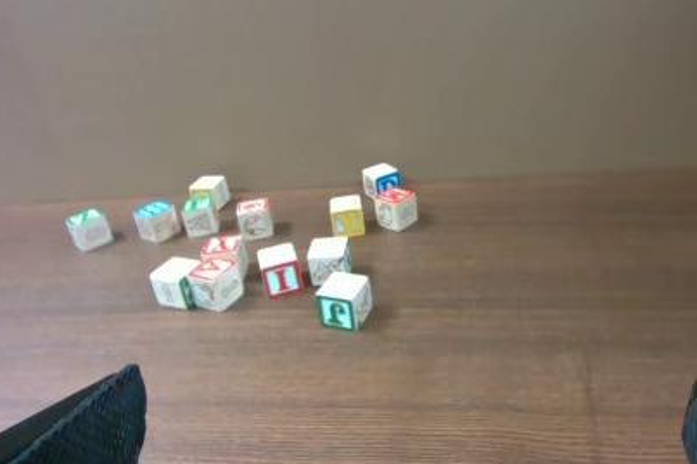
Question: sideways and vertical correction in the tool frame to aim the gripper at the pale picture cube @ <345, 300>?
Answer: 52 millimetres left, 162 millimetres down

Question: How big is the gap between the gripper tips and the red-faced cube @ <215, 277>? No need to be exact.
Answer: 381 millimetres

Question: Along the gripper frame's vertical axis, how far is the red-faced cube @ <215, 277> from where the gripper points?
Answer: 170 millimetres down

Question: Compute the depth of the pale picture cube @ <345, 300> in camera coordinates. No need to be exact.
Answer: 399 millimetres

